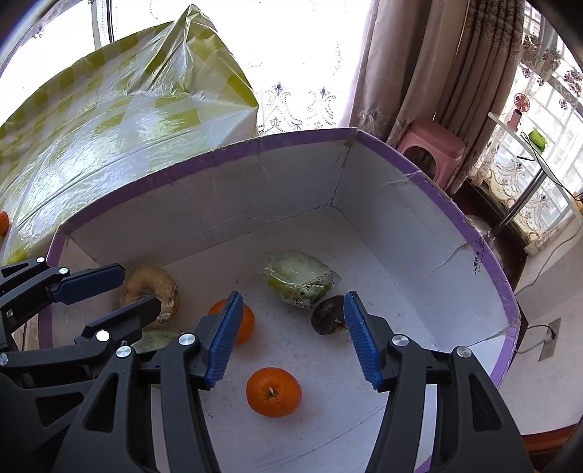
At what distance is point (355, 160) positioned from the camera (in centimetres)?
22.2

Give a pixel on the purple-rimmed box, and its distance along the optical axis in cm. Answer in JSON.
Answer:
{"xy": [419, 185], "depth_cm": 17.6}

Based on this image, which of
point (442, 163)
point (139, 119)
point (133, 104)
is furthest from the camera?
point (442, 163)

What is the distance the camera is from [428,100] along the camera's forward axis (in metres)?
0.746

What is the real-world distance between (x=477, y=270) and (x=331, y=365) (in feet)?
0.514

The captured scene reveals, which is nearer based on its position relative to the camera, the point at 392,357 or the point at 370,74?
the point at 392,357

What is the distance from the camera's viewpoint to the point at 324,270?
20.2cm

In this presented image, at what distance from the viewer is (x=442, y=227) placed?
16.8 centimetres

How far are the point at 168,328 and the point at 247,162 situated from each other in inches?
6.80

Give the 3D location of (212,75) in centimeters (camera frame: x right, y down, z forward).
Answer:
(-10.1, -20.7, 20.9)

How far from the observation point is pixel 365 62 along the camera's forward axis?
664 mm

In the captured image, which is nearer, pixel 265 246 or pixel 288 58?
pixel 265 246

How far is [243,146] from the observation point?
0.557 ft

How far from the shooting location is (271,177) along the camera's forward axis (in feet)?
0.685

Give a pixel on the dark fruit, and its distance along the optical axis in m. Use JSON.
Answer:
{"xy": [326, 314], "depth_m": 0.182}

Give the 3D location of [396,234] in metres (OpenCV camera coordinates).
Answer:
(0.109, -0.008, 0.218)

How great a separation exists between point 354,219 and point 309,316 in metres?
0.128

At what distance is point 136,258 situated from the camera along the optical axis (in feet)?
0.622

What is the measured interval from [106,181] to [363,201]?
0.268 metres
